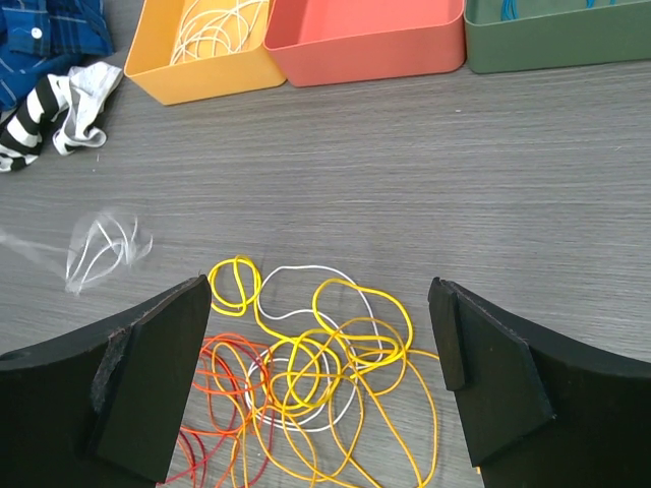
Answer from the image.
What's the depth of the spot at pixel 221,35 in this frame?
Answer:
48.6 centimeters
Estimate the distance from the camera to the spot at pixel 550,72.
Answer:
33.0 centimeters
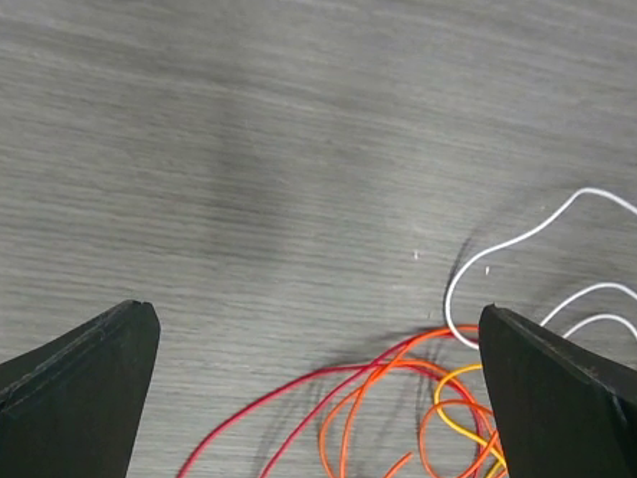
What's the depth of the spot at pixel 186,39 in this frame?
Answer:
20.1 centimeters
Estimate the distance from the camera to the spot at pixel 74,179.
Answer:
20.4 centimeters
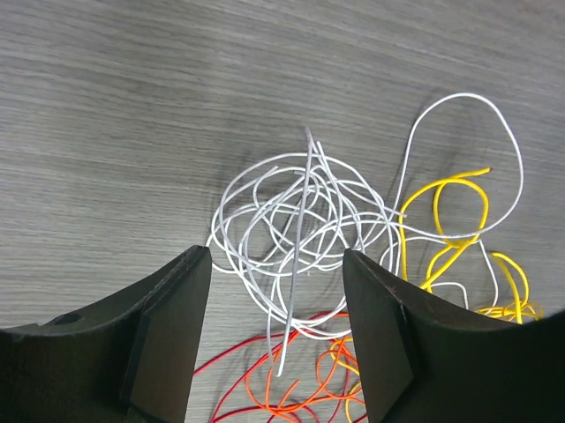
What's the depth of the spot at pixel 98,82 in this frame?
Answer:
17.3 centimeters
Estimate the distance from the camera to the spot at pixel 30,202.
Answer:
18.1 centimeters
